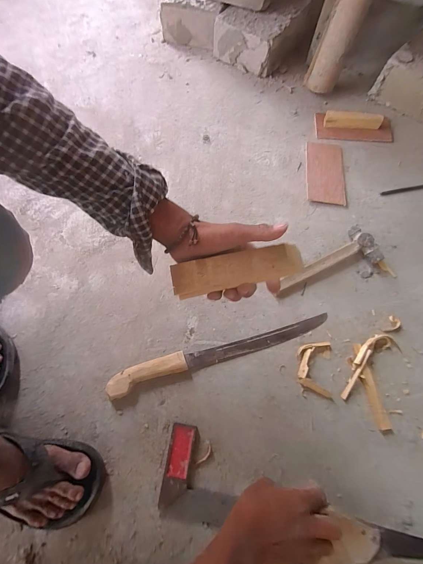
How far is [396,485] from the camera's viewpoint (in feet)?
1.507

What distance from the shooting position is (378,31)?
885 millimetres

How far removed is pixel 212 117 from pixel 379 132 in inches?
18.32

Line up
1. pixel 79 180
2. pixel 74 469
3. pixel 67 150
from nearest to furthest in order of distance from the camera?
1. pixel 67 150
2. pixel 79 180
3. pixel 74 469

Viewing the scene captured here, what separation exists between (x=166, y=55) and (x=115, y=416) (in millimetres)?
1072

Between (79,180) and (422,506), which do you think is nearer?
(79,180)

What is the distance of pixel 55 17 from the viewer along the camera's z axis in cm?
90.4

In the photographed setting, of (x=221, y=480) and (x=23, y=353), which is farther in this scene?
(x=23, y=353)

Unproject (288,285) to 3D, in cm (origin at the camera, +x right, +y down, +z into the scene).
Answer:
(16.1, 0.6, 56.6)

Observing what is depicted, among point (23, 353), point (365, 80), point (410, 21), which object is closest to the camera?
point (23, 353)

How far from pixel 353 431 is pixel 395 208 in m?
0.513

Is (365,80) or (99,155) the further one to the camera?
(365,80)

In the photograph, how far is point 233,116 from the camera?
747 millimetres

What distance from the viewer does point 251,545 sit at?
320 mm

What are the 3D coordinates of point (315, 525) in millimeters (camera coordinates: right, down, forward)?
(132, 312, 362)

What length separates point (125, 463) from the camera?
459 millimetres

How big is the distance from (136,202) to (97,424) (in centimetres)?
41.6

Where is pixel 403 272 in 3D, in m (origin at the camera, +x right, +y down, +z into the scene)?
(0.421, -0.023, 0.602)

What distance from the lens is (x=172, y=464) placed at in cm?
45.2

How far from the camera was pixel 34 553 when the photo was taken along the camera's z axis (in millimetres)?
412

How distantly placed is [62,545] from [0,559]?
0.304 ft

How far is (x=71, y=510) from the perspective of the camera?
1.347 feet

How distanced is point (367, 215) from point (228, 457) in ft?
1.971
